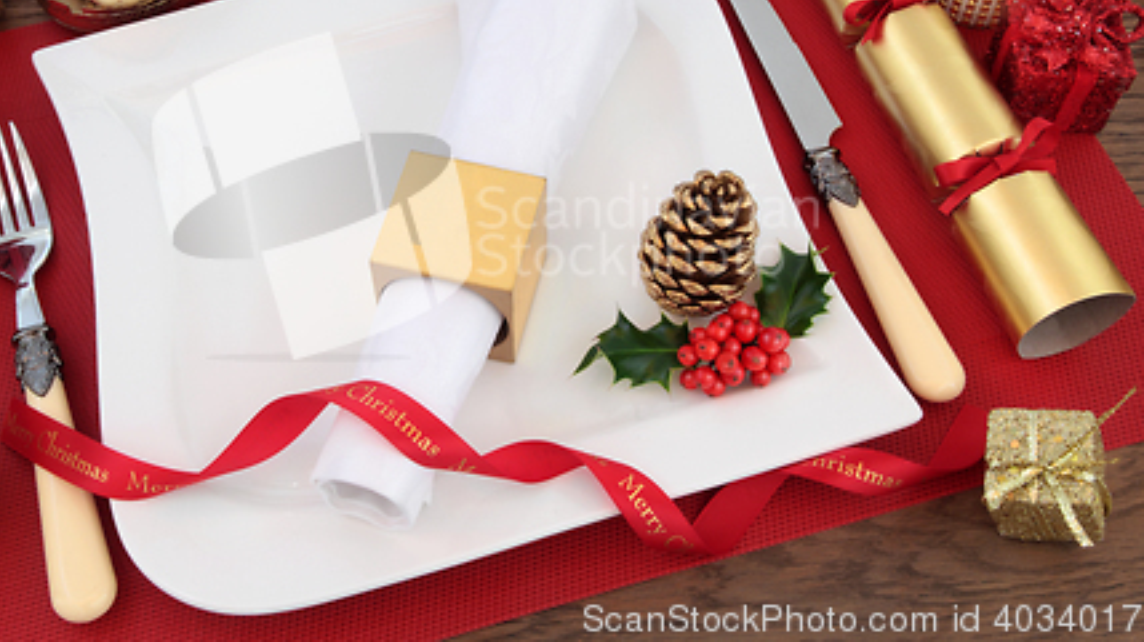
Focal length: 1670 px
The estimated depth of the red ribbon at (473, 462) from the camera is 56.4 centimeters.
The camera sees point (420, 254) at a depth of 59.3 centimeters.
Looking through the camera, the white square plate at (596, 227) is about 64.7 centimeters away.
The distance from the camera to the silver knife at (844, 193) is 64.6 centimeters.
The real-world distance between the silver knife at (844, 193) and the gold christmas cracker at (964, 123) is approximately 5.4 centimeters.
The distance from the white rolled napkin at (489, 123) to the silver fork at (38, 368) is 18.9 centimeters.
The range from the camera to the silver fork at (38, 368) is 60.9 centimeters.
